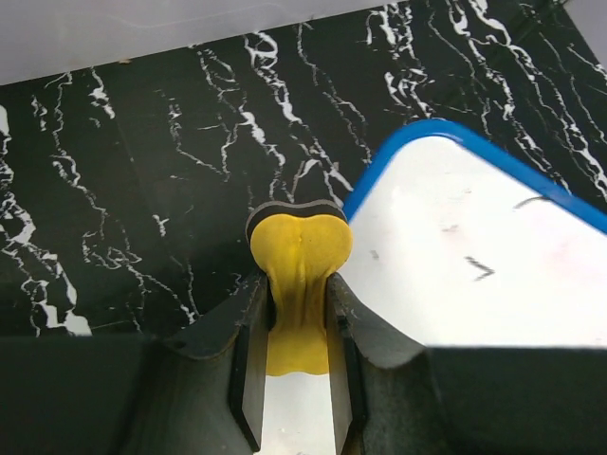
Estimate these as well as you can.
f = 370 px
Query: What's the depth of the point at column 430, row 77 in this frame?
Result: 35.0 centimetres.
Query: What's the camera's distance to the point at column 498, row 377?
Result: 3.2 centimetres.
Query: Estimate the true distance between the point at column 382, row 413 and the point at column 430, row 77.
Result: 35.9 centimetres.
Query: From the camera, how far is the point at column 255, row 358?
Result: 9.8 centimetres.
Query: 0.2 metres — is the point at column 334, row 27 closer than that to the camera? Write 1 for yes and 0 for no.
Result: 0
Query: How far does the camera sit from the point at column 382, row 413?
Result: 5.6 centimetres.
